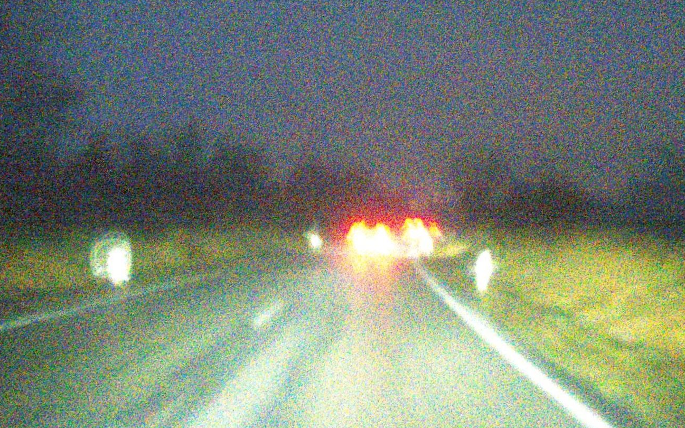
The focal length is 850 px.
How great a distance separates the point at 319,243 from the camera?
229 ft

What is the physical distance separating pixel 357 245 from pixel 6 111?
1846 cm

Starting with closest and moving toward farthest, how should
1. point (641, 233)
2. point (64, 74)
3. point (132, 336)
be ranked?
point (132, 336) < point (641, 233) < point (64, 74)

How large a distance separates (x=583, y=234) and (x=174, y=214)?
24.9 m

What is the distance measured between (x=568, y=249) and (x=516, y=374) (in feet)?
67.1

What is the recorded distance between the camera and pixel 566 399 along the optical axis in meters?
8.01

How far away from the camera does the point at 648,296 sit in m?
17.6

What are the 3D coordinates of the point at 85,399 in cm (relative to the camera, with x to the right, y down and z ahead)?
(-228, 157, 764)

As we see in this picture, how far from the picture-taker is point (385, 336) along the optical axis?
12.5 m

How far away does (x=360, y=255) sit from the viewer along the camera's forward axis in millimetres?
44612

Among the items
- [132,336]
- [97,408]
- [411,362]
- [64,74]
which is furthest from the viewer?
[64,74]

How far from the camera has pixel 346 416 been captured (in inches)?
275

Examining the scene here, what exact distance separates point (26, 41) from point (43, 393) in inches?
1176

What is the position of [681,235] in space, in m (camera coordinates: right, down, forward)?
(8.61, 0.52, 21.33)

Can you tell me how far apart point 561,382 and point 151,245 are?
1178 inches

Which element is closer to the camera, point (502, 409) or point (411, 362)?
point (502, 409)

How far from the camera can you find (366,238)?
4465cm

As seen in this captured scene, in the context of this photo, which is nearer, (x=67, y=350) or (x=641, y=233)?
(x=67, y=350)

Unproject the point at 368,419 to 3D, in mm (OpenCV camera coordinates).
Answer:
(212, 1588, 6883)

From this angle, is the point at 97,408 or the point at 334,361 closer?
the point at 97,408

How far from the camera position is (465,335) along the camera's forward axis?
12.5 m

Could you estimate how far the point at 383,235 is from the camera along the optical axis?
4463 cm

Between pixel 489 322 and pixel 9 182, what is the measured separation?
66.9 feet
